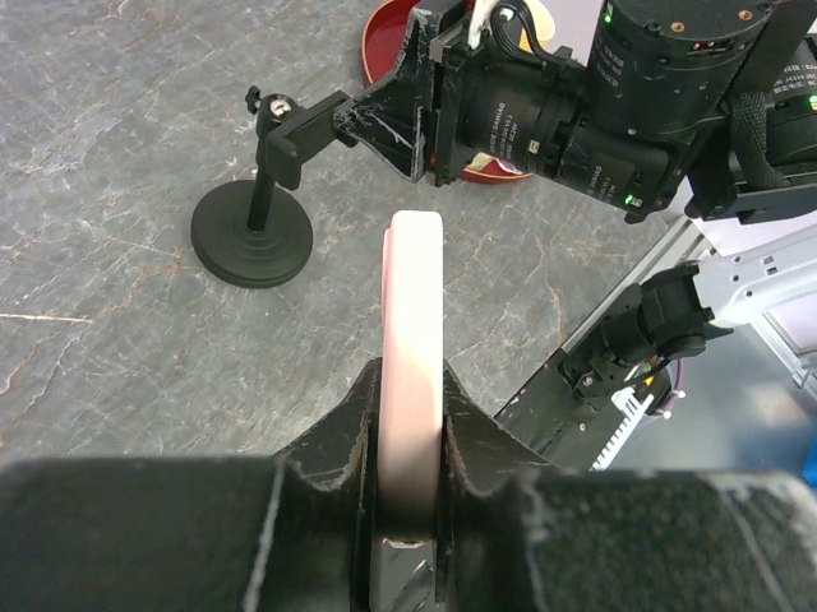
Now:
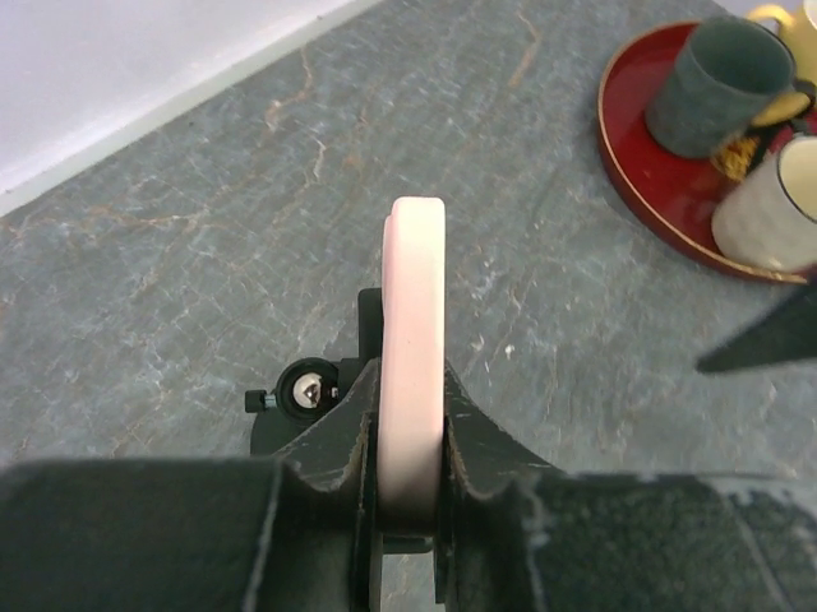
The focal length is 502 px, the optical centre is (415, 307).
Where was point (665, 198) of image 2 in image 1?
hidden
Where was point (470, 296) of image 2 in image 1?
[233, 130]
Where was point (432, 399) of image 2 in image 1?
moved
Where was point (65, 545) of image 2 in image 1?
on the gripper
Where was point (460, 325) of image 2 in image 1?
[219, 146]
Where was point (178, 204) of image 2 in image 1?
out of view
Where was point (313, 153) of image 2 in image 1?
out of view
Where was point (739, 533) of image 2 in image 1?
on the gripper
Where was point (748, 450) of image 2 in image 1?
hidden
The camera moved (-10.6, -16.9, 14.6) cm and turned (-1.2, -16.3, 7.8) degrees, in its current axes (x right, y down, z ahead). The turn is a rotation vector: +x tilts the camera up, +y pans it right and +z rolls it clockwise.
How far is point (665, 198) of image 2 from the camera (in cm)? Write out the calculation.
In image 1: hidden, so can't triangulate
Estimated depth ~ 45.4 cm
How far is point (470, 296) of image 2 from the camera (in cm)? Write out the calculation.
In image 1: (233, 130)
Lens distortion: small
Without the rotation = (233, 130) rotated by (1.2, 16.3, -7.8) degrees = (361, 145)
Parallax in y = 145 - 296 = -151 px
Pixels from centre = 145 - 307 = -162 px
Depth = (focal length * move down - pixels from centre * move ahead) / parallax = (502 * (-16.9) - (-162) * 14.6) / (-151) = (-8483.8 - (-2365.2)) / (-151) = -6118.6 / (-151) = 40.5 cm
